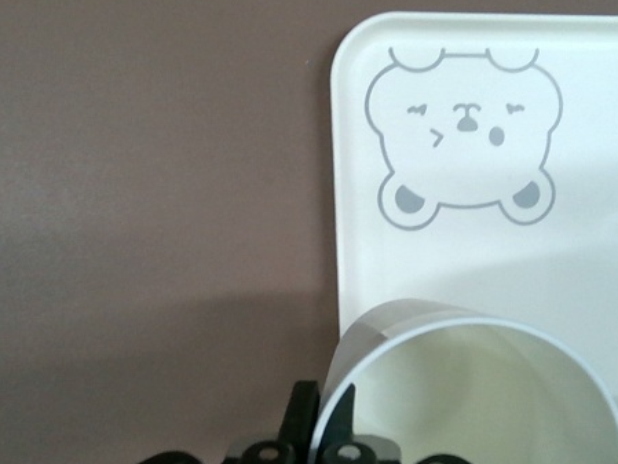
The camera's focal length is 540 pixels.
From the viewpoint of this photo, the spot at pixel x=322, y=103 is 263 mm away.
Straight-line distance, the spot at pixel x=37, y=317 to the cup seen at x=468, y=424: 201 mm.
The cup seen at x=468, y=424 appears at a camera distance of 195 mm.
The spot at pixel x=37, y=317 is at a depth of 262 mm.
Of the spot at pixel x=386, y=102 and the spot at pixel x=412, y=350, the camera is closer to the spot at pixel x=412, y=350.
The depth of the spot at pixel x=324, y=154 is 264 mm.
